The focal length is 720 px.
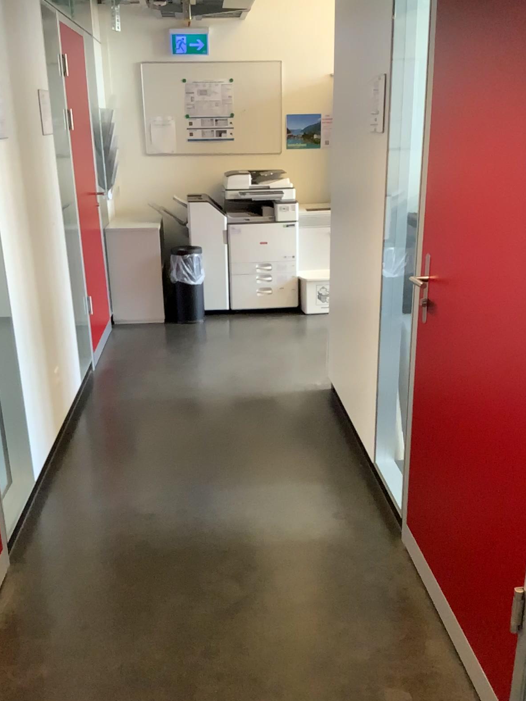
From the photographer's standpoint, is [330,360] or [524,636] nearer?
[524,636]

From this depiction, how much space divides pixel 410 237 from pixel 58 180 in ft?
7.37

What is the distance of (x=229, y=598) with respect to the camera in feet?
7.96

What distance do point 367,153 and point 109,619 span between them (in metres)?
2.05

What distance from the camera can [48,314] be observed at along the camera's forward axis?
3410 millimetres

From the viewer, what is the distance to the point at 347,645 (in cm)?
219

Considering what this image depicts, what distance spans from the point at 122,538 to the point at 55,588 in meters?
0.36

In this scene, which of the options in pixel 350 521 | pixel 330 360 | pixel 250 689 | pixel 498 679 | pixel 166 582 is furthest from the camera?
pixel 330 360

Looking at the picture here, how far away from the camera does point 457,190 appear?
2031 mm

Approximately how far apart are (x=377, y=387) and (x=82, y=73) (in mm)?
2914

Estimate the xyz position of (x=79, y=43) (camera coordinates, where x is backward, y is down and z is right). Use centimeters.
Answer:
(-443, -188, -112)

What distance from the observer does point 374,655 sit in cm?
215

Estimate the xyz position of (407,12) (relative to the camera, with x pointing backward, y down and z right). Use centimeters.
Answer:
(-250, -117, 50)

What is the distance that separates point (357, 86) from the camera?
9.95 ft

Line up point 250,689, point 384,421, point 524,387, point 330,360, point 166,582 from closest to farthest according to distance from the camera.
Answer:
point 524,387 → point 250,689 → point 166,582 → point 384,421 → point 330,360

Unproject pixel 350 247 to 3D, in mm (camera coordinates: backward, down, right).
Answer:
(-3346, -480, 408)

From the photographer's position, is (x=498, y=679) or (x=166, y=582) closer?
(x=498, y=679)

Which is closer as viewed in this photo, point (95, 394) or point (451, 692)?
point (451, 692)

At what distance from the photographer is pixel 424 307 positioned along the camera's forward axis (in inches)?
95.6

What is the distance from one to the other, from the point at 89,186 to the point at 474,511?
11.5 ft

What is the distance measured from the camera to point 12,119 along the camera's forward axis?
115 inches

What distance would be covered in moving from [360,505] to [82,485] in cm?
125

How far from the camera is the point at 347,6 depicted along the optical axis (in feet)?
9.92
